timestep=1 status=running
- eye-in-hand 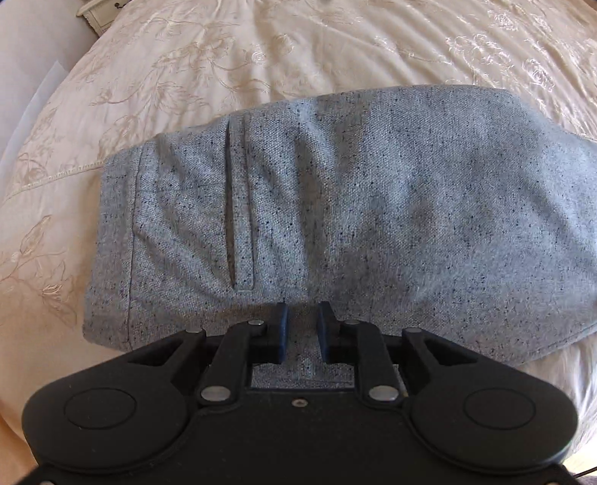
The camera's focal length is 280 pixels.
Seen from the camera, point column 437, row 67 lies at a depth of nine inches.
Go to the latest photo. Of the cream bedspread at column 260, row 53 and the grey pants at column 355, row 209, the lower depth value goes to the grey pants.
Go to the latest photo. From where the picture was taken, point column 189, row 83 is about nine inches away.
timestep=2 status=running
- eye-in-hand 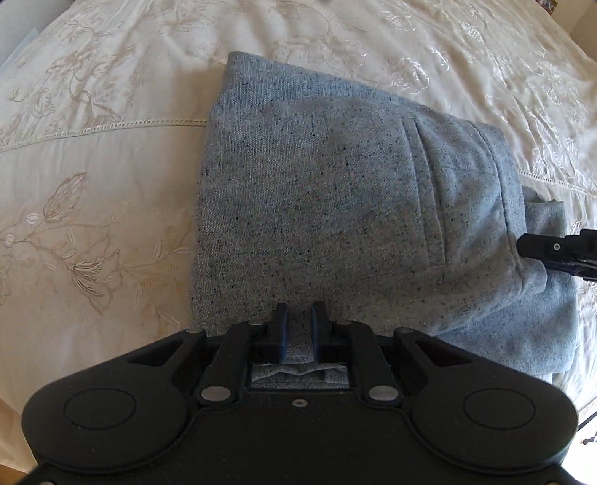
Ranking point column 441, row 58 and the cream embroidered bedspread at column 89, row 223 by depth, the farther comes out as point column 441, row 58.
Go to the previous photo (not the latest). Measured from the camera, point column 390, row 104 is six inches away.
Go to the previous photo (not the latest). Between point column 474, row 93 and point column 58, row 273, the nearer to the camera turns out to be point column 474, row 93.
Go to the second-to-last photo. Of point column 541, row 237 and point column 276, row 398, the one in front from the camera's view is point column 276, row 398.
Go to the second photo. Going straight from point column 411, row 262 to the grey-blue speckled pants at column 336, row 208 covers two inches.
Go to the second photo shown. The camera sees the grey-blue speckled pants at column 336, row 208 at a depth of seven inches.
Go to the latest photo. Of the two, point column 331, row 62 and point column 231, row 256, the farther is point column 331, row 62.
